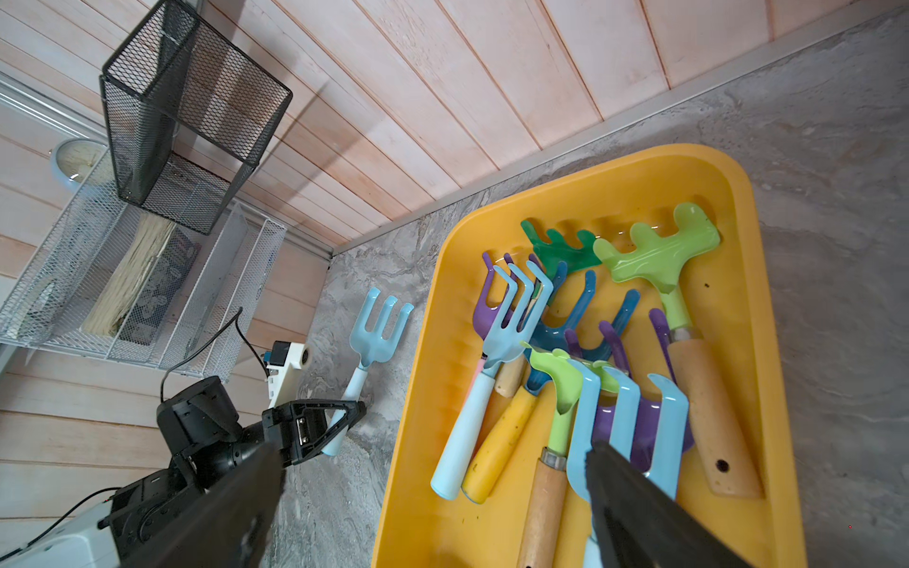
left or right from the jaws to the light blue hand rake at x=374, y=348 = Left
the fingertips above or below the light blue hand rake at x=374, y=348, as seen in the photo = Below
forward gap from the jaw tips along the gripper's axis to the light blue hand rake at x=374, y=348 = 317 millimetres
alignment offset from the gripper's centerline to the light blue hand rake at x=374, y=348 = 97 millimetres left / 207 millimetres down
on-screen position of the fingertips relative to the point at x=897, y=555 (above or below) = Above
